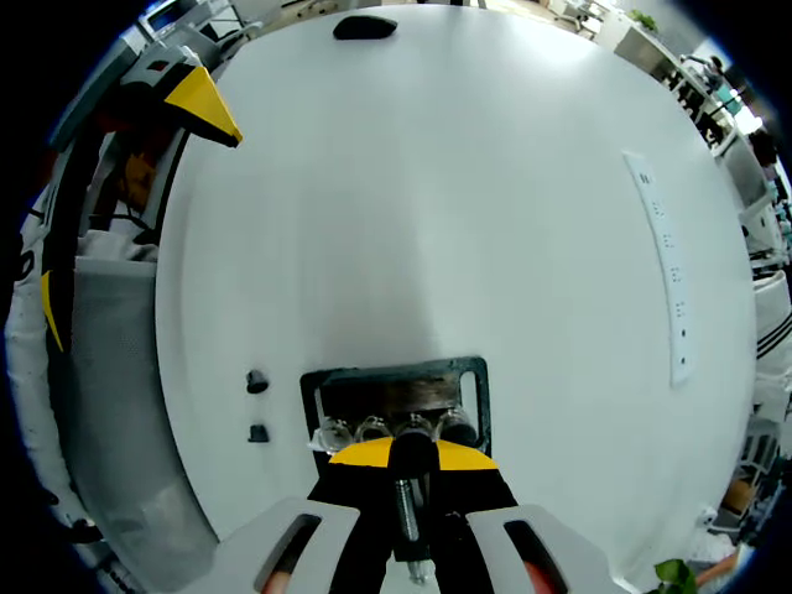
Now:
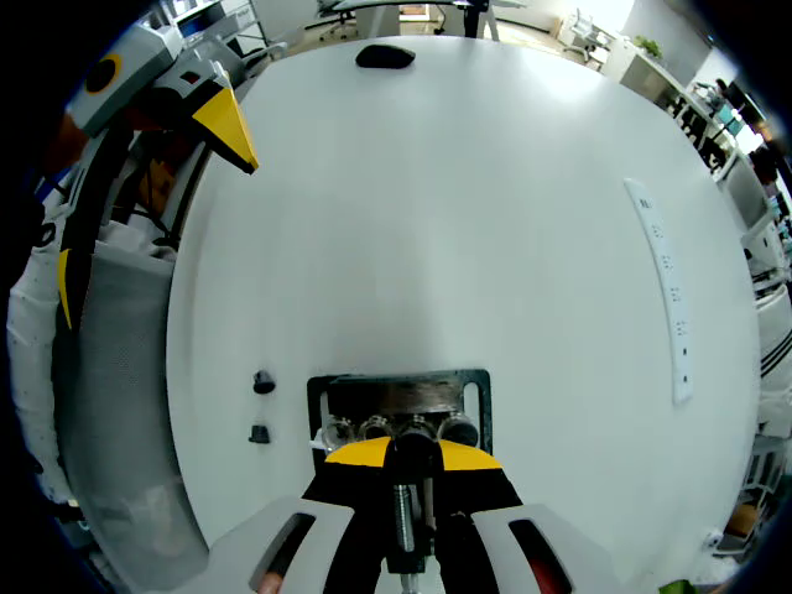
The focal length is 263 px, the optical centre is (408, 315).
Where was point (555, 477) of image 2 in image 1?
[552, 461]
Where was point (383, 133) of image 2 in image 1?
[366, 108]
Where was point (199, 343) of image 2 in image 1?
[189, 345]
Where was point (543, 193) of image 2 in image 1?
[540, 170]
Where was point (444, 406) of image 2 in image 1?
[441, 403]
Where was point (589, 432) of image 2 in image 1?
[586, 417]
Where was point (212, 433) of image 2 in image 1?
[211, 435]
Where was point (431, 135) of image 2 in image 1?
[419, 109]
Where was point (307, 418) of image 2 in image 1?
[303, 417]
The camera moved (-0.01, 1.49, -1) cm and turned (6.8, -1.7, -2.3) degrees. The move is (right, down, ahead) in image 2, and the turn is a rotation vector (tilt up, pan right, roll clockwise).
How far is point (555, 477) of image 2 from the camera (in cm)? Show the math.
Match in image 1: (552, 461)
Lens distortion: too large to triangulate
Depth ≈ 17.0 cm
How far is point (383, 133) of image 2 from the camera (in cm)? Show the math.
Match in image 1: (366, 108)
Lens distortion: too large to triangulate
Depth ≈ 23.7 cm
